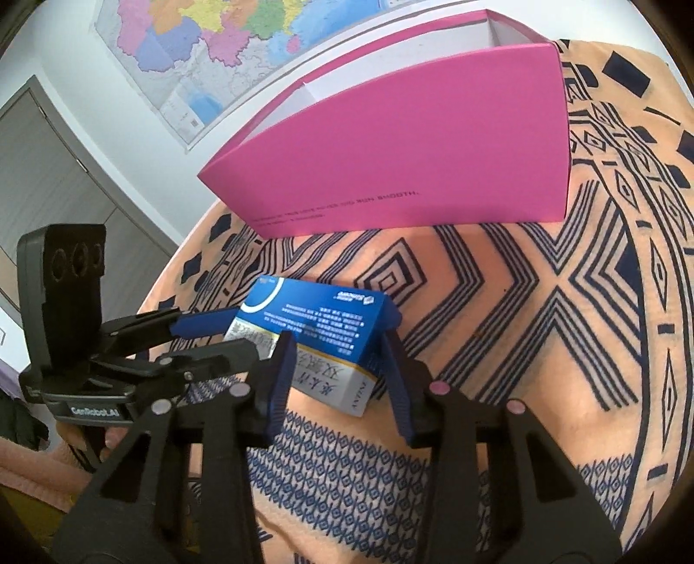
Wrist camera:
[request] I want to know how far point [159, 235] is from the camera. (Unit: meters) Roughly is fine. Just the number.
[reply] 1.22
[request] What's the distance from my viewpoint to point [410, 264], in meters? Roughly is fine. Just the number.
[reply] 0.16
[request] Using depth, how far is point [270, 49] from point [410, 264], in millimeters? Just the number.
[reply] 442
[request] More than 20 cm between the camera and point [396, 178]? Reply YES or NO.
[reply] NO
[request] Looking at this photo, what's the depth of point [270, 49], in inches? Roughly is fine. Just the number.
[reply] 13
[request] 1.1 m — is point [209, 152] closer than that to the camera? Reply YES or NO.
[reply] YES
